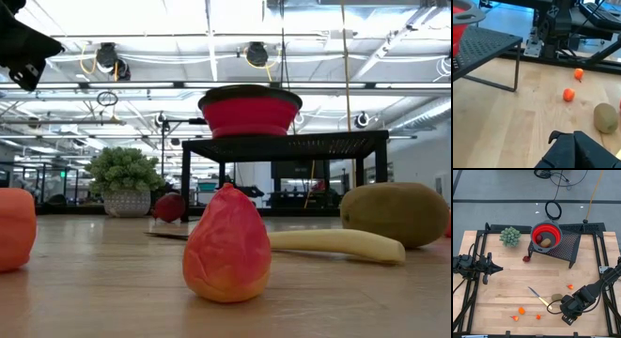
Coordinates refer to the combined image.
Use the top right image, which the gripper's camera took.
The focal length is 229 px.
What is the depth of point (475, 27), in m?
0.540
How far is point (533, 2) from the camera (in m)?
1.143
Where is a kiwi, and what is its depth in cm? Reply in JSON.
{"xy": [606, 119], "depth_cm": 46.7}
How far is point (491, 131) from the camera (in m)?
0.438
